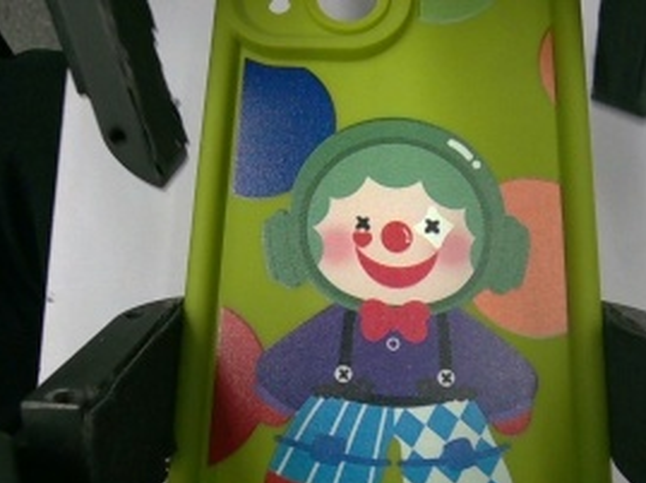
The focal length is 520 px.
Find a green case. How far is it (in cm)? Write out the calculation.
Position in the image: (392, 419)
Edge pixels: (188, 288), (596, 288)
Apparent span = 596 - 188 = 408 px
Real span ≈ 6.5 cm
Distance from the camera = focal length × real span / apparent span = 520 × 6.5 / 408 = 8.3 cm
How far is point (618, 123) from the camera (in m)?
0.199
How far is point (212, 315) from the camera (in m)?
0.085
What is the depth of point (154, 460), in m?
0.075
